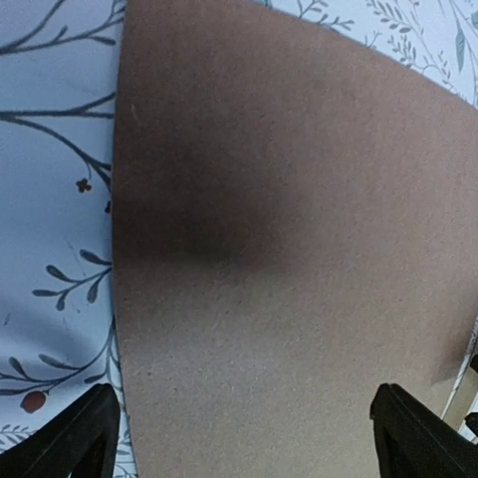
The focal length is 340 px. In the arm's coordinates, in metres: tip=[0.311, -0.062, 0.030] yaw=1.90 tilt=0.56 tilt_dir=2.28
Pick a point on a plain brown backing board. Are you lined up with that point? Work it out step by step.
Plain brown backing board: at (306, 191)
Going straight down, the gripper lands at: (204, 356)
Gap right in the picture ~ 0.045 m
Gap up in the picture ~ 0.058 m
Picture right, in the arm's axes = (cos(yaw), sin(yaw)) = (cos(1.90), sin(1.90)) = (-0.323, 0.946)
Picture up, in the arm's axes = (-sin(yaw), cos(yaw)) = (-0.946, -0.323)
Move = gap right * picture right + gap up * picture up = 0.045 * (-0.323, 0.946) + 0.058 * (-0.946, -0.323) = (-0.069, 0.024) m
Target = tip + move = (0.311, -0.062) + (-0.069, 0.024) = (0.242, -0.038) m
Length of the move = sqrt((-0.069)**2 + 0.024**2) = 0.073 m
Lined up (within 0.02 m)? 0.073 >= 0.02, so no
